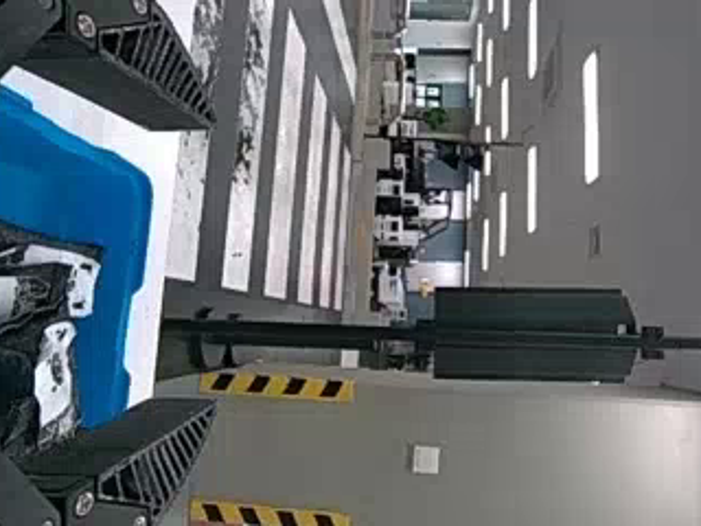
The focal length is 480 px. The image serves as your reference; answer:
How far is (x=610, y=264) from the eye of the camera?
383.8 cm

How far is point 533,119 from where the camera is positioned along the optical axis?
21.328ft

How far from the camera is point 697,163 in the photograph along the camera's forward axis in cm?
265.3

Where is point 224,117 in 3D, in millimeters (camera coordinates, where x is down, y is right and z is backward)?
(-795, -679, -2650)

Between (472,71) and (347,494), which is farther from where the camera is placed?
(472,71)

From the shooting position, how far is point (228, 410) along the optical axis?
2.460m

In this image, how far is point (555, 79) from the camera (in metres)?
5.601

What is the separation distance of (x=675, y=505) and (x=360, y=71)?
637.6cm

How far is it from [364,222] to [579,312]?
6.031m

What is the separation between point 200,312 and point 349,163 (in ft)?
15.052

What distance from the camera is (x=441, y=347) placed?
5.539 feet

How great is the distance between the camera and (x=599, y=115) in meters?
4.298

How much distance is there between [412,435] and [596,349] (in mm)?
1043

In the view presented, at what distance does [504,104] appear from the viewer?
777.1cm

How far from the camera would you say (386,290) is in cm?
912.4

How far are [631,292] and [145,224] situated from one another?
3.732m

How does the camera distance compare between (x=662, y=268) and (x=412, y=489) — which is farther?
(x=662, y=268)

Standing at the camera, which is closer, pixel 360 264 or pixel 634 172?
pixel 634 172

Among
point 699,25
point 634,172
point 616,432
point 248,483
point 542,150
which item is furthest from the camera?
point 542,150

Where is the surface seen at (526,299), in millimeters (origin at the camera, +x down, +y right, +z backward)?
(134, 652, -1706)

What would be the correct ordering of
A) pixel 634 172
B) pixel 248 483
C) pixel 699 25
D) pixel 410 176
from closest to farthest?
1. pixel 248 483
2. pixel 699 25
3. pixel 634 172
4. pixel 410 176

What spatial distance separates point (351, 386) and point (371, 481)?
1.499 ft

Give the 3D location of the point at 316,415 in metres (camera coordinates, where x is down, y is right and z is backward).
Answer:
(0.760, -0.163, -2.396)
